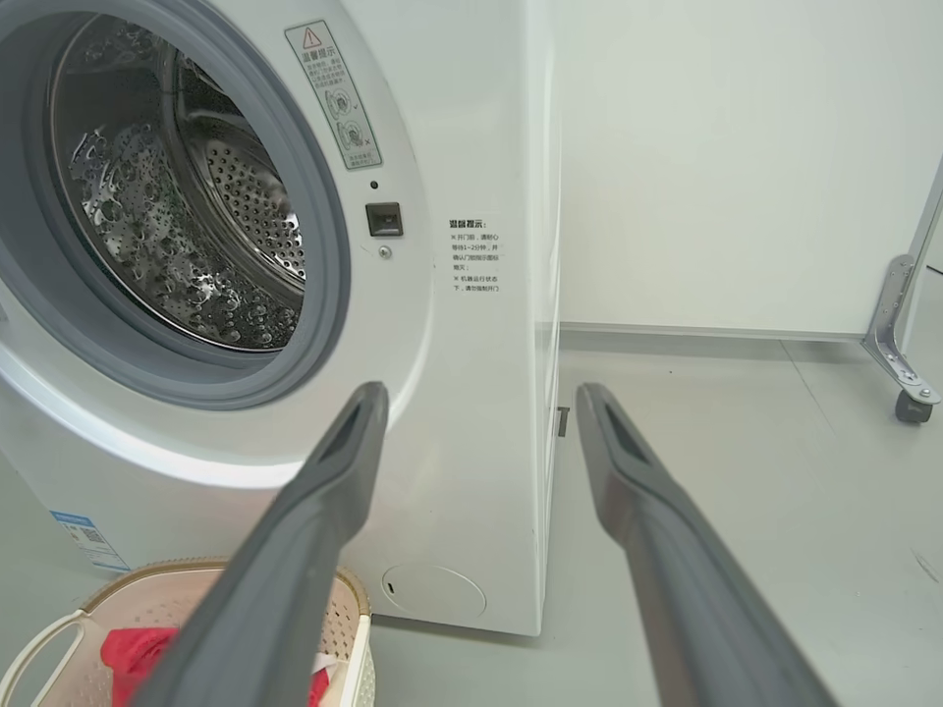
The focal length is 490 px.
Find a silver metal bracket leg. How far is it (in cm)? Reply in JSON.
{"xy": [918, 399], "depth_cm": 73.4}
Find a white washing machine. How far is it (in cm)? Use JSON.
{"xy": [233, 224], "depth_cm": 74.2}
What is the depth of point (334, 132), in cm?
28.1
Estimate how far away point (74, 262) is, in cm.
44.0
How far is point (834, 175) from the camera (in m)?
0.738
